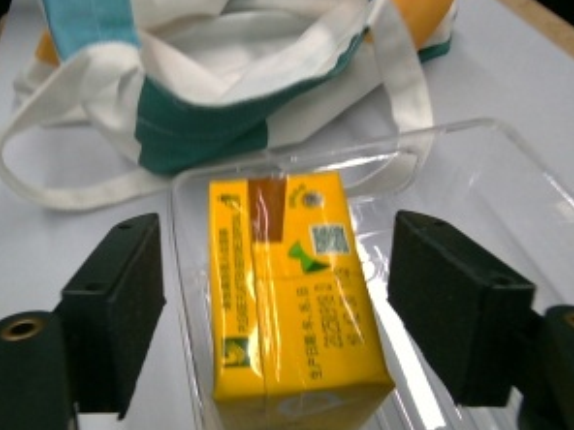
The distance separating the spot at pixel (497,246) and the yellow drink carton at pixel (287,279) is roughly 19.6 cm.
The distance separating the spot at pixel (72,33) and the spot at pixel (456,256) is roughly 25.8 cm.
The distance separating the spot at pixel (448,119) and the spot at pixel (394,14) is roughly 11.3 cm.
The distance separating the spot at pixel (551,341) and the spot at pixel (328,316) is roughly 4.7 cm.
